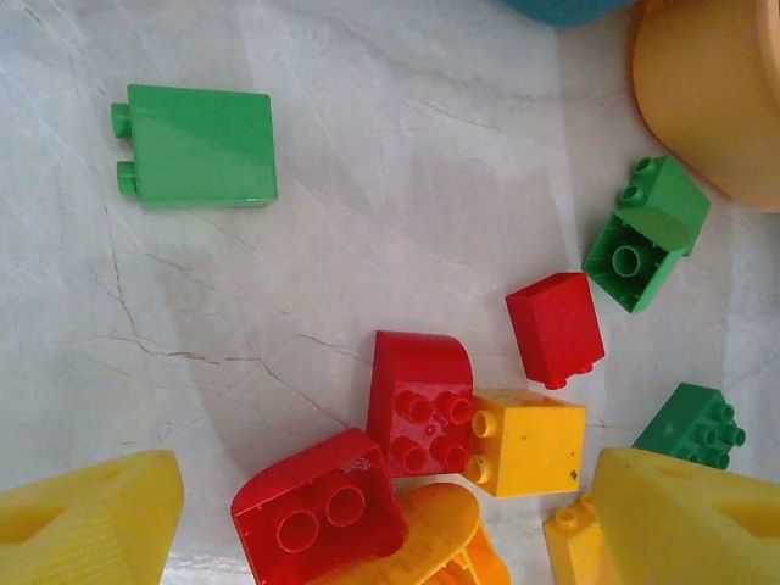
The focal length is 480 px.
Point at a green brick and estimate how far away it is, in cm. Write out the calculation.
Pixel: (640, 246)
Opposite edges: (607, 293), (662, 212)
Span in the image = √((662 − 607)² + (293 − 212)²) = 98 px
True span ≈ 4.1 cm
Distance from the camera = focal length × true span ÷ span in the image = 480 × 4.1 ÷ 98 = 20.1 cm
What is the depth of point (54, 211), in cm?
13.3
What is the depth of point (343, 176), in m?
0.17
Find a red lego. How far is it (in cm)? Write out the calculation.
Pixel: (318, 512)
Opposite edges: (239, 537), (390, 485)
Span in the image = √((390 − 239)² + (537 − 485)²) = 160 px
True span ≈ 4.7 cm
Distance from the camera = focal length × true span ÷ span in the image = 480 × 4.7 ÷ 160 = 14.1 cm
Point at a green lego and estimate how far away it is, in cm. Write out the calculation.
Pixel: (201, 140)
Opposite edges: (133, 145), (274, 143)
Span in the image = √((274 − 133)² + (145 − 143)²) = 141 px
True span ≈ 3.8 cm
Distance from the camera = focal length × true span ÷ span in the image = 480 × 3.8 ÷ 141 = 12.9 cm
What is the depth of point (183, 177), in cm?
13.3
